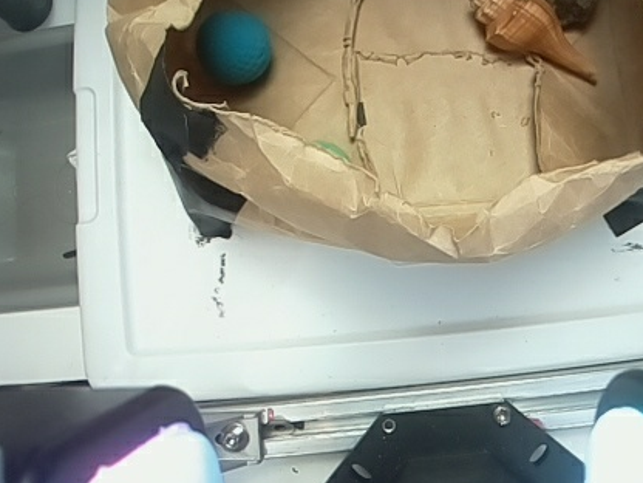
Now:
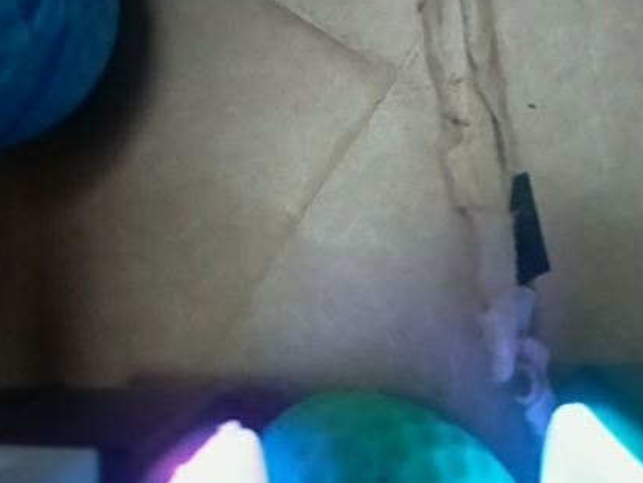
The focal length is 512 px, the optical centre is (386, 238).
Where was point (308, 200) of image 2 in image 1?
[311, 104]
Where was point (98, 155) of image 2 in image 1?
[256, 89]
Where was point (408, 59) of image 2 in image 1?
[338, 76]
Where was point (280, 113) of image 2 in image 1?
[307, 84]
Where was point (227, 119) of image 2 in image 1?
[293, 84]
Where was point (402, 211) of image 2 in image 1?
[333, 108]
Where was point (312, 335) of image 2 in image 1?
[308, 136]
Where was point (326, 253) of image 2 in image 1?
[314, 117]
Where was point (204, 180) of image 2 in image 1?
[285, 97]
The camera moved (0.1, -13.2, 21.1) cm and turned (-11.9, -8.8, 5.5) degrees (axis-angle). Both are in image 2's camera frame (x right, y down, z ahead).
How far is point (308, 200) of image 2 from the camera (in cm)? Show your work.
Match in image 1: (311, 104)
Lens distortion: small
Corrected for the turn = (311, 104) rotated by (11.9, 8.8, -5.5) degrees = (369, -11)
Parallax in y = -11 − 200 = -211 px
Pixels from centre = -11 − 238 = -249 px
Depth = (focal length × move down − pixels from centre × move ahead) / parallax = (512 × (-13.2) − (-249) × 21.1) / (-211) = (-6758.4 − (-5253.9)) / (-211) = -1504.5 / (-211) = 7.1 cm
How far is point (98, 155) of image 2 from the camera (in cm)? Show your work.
Match in image 1: (256, 89)
Lens distortion: too large to triangulate
Depth by eye ≈ 7.8 cm
